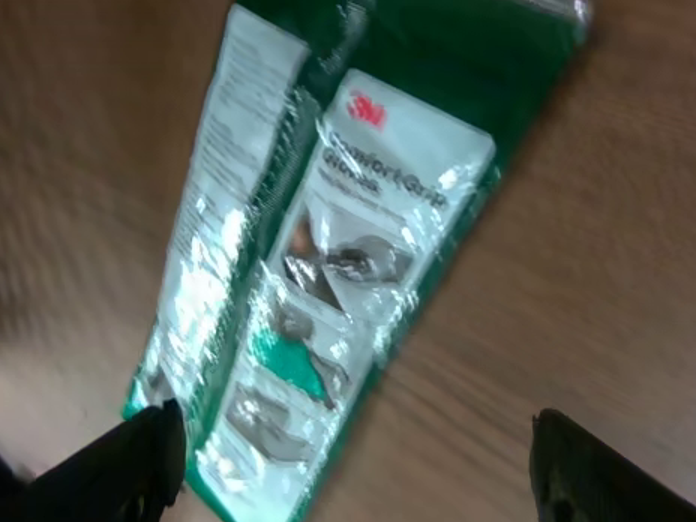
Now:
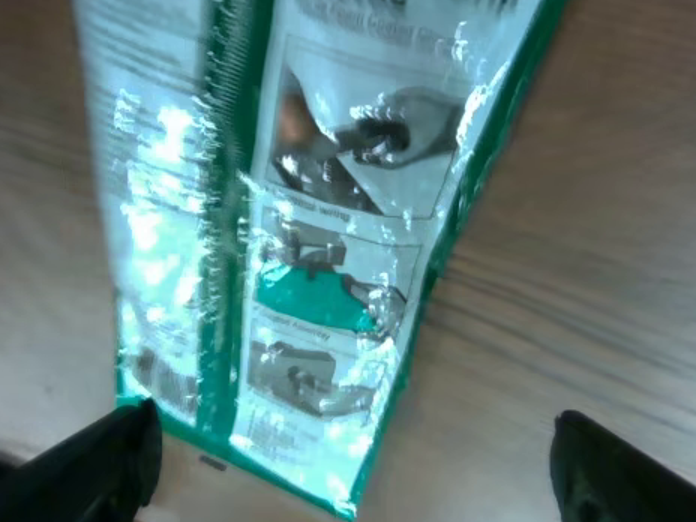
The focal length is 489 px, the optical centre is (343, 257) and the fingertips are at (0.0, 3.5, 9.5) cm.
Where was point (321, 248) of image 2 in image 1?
[298, 324]
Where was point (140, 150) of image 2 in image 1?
[204, 228]
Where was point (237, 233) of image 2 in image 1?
[248, 299]
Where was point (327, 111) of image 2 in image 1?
[322, 237]
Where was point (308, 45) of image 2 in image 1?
[320, 196]
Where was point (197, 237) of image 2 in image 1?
[221, 295]
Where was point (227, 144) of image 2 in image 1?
[257, 240]
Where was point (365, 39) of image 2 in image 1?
[353, 202]
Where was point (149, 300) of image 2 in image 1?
[175, 331]
